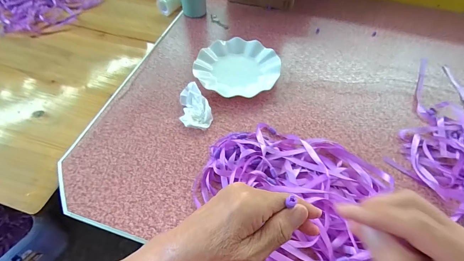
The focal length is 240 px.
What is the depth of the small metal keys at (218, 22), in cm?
66.6
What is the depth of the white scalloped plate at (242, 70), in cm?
53.3
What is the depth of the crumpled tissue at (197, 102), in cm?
46.7
